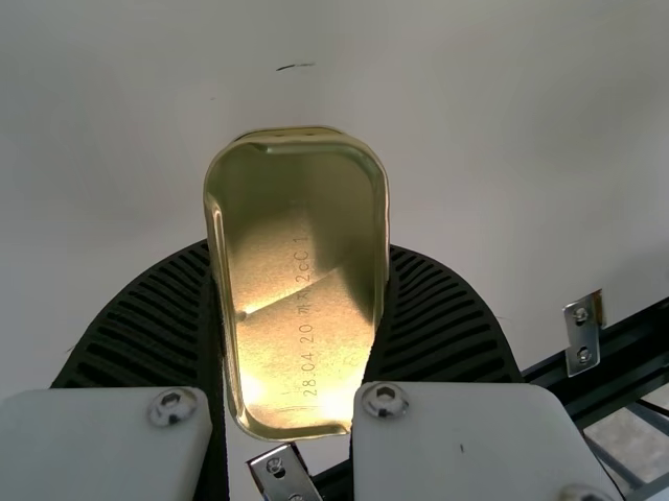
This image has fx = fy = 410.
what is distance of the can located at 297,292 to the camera 11.1 cm
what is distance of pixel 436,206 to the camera 29.4 cm
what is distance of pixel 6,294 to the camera 23.8 cm
